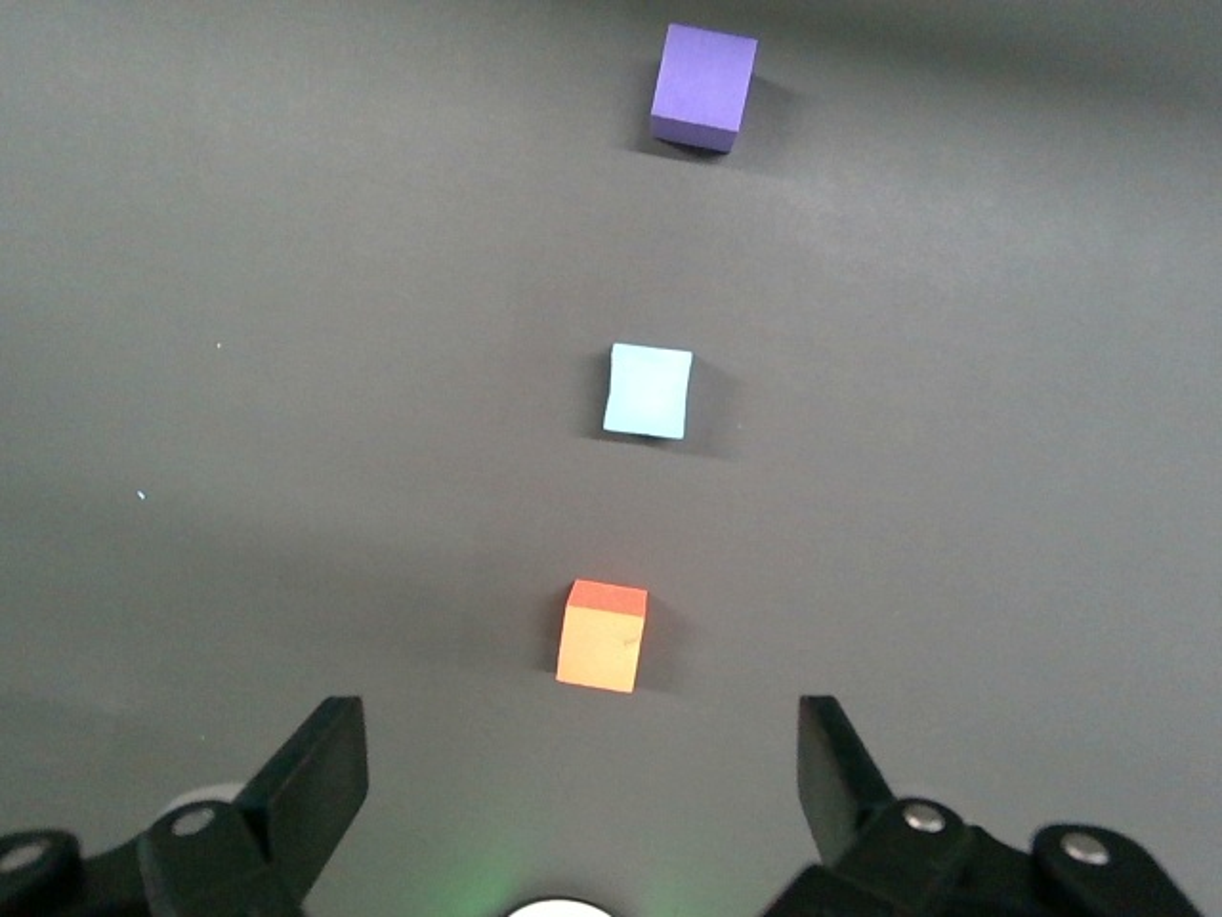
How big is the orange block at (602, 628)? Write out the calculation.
True size ≈ 8.0 cm
Opposite edges: (593, 687), (610, 585)
Size in the image = sqrt((610 - 593)^2 + (687 - 585)^2) = 103 px
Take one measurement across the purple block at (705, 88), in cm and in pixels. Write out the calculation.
True size ≈ 6.1 cm
Opposite edges: (657, 79), (745, 97)
Size in the image = sqrt((745 - 657)^2 + (97 - 79)^2) = 90 px
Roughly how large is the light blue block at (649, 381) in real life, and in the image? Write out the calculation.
True size ≈ 6.2 cm
Opposite edges: (643, 433), (653, 348)
Size in the image = sqrt((653 - 643)^2 + (433 - 348)^2) = 86 px
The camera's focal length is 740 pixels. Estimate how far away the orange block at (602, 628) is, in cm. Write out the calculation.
Depth = focal length * true size / size in the image = 740 * 8.0 / 103 = 57.5 cm
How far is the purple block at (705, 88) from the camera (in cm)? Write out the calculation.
Depth = focal length * true size / size in the image = 740 * 6.1 / 90 = 50.2 cm
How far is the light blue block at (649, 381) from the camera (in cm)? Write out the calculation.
Depth = focal length * true size / size in the image = 740 * 6.2 / 86 = 53.3 cm
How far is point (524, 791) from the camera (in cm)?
65.0
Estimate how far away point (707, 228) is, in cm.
56.5
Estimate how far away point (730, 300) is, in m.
0.572
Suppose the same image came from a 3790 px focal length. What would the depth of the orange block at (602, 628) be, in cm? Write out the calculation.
Depth = focal length * true size / size in the image = 3790 * 8.0 / 103 = 294.4 cm
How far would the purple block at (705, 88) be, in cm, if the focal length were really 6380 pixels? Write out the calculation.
Depth = focal length * true size / size in the image = 6380 * 6.1 / 90 = 432.4 cm
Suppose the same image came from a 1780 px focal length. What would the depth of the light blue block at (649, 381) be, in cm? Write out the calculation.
Depth = focal length * true size / size in the image = 1780 * 6.2 / 86 = 128.3 cm
